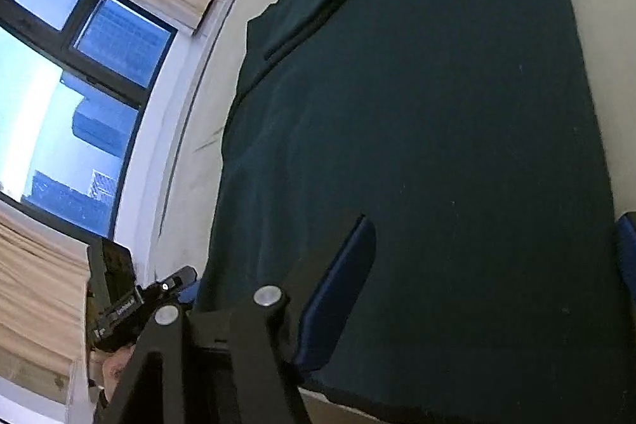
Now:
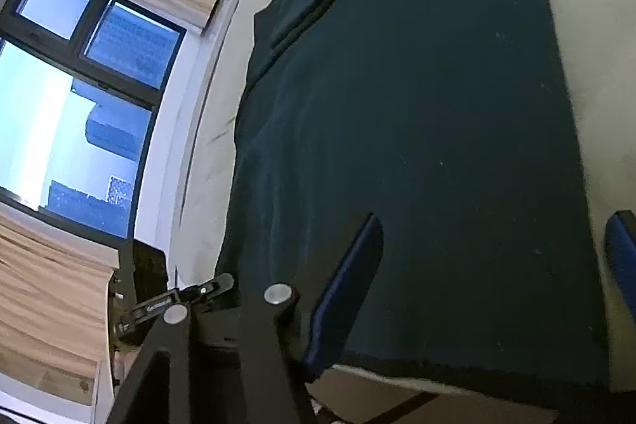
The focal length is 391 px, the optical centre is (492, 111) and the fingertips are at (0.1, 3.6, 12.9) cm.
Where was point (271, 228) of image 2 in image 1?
[259, 248]
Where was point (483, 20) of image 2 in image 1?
[501, 49]
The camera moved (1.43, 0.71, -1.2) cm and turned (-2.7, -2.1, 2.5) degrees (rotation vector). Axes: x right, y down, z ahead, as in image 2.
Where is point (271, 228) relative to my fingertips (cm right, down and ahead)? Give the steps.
Match in image 1: (259, 248)
Lens distortion: too large to triangulate
Estimated depth ≈ 27.5 cm
Right of the camera ≈ -18.3 cm
Down from the camera ≈ 9.6 cm
Offset = (right, down, depth) − fingertips = (-18.3, 9.6, 27.5) − (0.1, 3.6, 12.9) = (-18.4, 6.0, 14.6) cm
Between the fingers? no
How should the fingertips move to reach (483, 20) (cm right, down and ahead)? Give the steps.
Match in image 1: (501, 49)
Lens distortion: small
Corrected for the turn = (501, 49) rotated by (2.7, 2.1, -2.5) degrees = (512, 29)
Shift in x = 512 − 483 = 29 px
Pixels from centre = 512 − 492 = 20 px
Depth = (focal length × move right − pixels from centre × move ahead) / shift = (391 × 1.43 − 20 × (-1.2)) / 29 = (559.13 − (-24)) / 29 = 583.13 / 29 = 20.1 cm
Right of the camera = (x − centre x) × depth / focal length = (483 − 492) × 20.1 / 391 = -0.5 cm
Down from the camera = (y − centre y) × depth / focal length = (20 − 111) × 20.1 / 391 = -4.7 cm
Offset = (right, down, depth) − fingertips = (-0.5, -4.7, 20.1) − (0.1, 3.6, 12.9) = (-0.6, -8.3, 7.2) cm
Between the fingers? no
